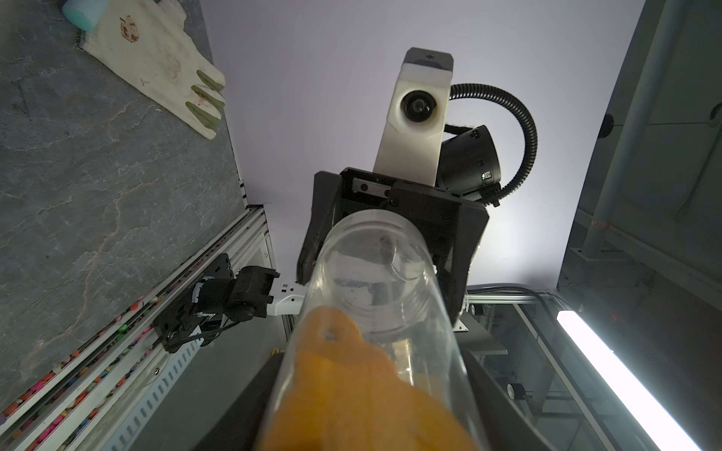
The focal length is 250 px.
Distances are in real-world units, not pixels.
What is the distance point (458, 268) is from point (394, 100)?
3.89 inches

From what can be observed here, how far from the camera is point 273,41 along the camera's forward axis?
0.568 m

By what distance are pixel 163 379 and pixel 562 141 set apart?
0.962 metres

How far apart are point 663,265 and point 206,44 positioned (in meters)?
2.669

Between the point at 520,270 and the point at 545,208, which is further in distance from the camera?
the point at 520,270

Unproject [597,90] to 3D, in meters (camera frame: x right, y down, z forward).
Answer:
(0.553, -0.293, 0.598)

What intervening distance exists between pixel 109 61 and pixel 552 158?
0.885 meters

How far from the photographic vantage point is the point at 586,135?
638 mm

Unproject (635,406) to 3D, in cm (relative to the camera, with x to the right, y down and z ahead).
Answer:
(53.4, 33.9, 49.7)

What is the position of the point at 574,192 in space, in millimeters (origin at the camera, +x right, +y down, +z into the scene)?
(579, -77, 697)

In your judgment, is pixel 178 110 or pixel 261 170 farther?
pixel 261 170

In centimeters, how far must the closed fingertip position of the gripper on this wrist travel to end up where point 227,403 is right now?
65.7

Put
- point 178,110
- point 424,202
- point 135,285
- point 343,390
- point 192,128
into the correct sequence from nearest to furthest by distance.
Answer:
1. point 343,390
2. point 424,202
3. point 135,285
4. point 178,110
5. point 192,128

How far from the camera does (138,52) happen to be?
1.170 ft

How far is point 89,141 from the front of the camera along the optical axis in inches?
11.86

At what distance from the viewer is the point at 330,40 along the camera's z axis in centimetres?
57.0

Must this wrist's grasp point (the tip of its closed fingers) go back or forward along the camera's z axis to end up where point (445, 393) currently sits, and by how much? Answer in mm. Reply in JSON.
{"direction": "back", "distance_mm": 27}

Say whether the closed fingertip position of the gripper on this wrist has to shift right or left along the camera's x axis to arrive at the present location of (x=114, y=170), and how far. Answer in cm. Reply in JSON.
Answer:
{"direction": "left", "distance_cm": 32.6}

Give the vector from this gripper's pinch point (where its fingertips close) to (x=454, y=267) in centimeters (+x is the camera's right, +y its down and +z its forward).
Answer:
(5.1, -2.7, 4.7)

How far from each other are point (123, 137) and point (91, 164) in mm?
58

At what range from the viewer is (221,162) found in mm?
556

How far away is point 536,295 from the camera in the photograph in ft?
2.585

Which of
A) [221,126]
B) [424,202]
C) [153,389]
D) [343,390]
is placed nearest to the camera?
[343,390]

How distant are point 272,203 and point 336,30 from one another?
0.439 meters

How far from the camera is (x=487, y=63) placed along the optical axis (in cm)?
58.1

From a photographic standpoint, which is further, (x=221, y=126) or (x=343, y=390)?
(x=221, y=126)

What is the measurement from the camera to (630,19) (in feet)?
1.787
